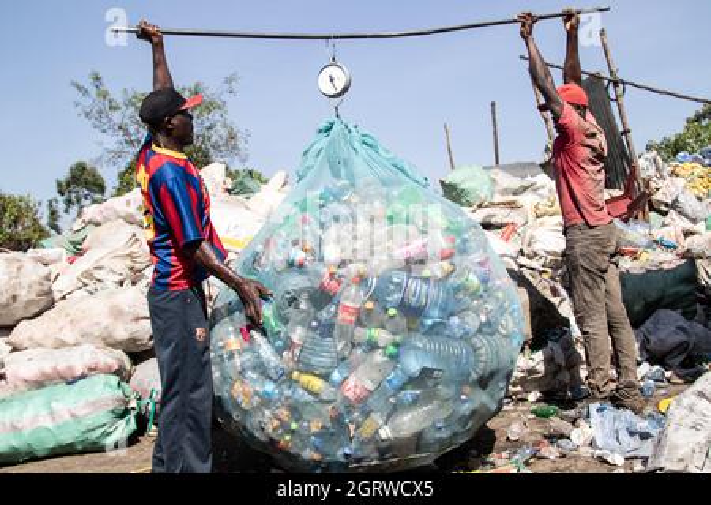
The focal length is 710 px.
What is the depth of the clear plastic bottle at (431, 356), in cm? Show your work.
Opposite edges: (398, 355), (474, 357)
True span ≈ 29.8 cm
Span in pixels = √((474 − 398)² + (357 − 355)²) = 76 px
Depth = focal length × true span / span in pixels = 710 × 29.8 / 76 = 278.4 cm
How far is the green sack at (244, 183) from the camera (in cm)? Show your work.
Opposite edges: (231, 181), (264, 181)
True span ≈ 36.3 cm
Span in pixels = 264 − 231 = 33 px
Depth = focal length × true span / span in pixels = 710 × 36.3 / 33 = 781.0 cm
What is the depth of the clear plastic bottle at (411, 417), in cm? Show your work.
Opposite edges: (378, 431), (452, 407)
True span ≈ 30.1 cm
Span in pixels = √((452 − 378)² + (431 − 407)²) = 78 px
Depth = focal length × true span / span in pixels = 710 × 30.1 / 78 = 274.0 cm
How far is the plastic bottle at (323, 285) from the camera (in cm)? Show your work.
Opposite edges: (320, 263), (320, 308)
True span ≈ 18.0 cm
Span in pixels = 308 − 263 = 45 px
Depth = focal length × true span / span in pixels = 710 × 18.0 / 45 = 284.0 cm
